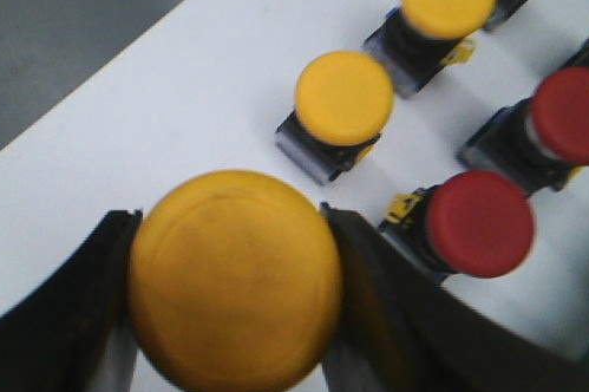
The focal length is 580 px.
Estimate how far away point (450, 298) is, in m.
0.085
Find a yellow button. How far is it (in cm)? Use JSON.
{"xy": [235, 278], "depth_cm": 10.0}
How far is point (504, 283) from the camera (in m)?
0.272
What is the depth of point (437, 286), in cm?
8.9
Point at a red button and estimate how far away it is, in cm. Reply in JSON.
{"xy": [479, 217], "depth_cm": 20.6}
